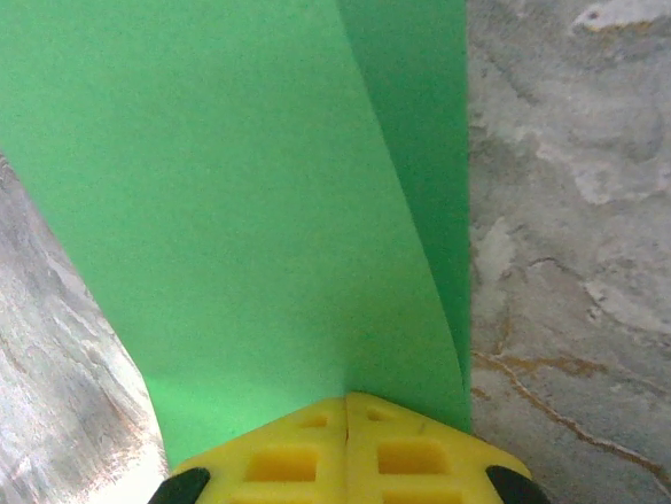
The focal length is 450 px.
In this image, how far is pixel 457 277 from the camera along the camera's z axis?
0.242 feet

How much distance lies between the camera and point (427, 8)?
65 mm

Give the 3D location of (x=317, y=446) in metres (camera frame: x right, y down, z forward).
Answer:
(-0.003, 0.030, 0.070)

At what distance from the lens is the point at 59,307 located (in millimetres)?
173

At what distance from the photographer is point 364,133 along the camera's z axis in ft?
0.245

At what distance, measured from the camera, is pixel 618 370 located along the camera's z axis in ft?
0.207

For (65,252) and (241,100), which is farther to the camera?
(65,252)

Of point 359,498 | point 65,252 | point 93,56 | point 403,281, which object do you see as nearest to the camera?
point 359,498

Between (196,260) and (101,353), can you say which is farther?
(101,353)

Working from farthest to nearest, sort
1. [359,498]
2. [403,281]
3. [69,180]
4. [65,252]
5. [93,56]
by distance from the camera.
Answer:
[65,252] → [69,180] → [93,56] → [403,281] → [359,498]

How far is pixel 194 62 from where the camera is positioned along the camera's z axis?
8.9 centimetres

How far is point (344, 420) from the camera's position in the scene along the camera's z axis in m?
0.079

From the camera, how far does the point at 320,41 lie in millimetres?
74

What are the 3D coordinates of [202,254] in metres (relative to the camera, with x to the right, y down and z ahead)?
(-0.032, 0.001, 0.107)

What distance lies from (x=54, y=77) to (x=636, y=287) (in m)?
0.138

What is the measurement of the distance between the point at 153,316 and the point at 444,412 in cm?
8.6

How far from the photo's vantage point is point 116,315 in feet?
0.461

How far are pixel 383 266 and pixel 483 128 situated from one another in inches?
1.12

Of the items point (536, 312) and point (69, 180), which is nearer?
point (536, 312)

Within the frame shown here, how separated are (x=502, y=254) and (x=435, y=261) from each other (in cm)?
1.1

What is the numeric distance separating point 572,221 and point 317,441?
0.168 feet

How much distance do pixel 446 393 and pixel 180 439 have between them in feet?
0.315

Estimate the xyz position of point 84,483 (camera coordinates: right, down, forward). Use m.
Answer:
(-0.112, 0.103, 0.201)
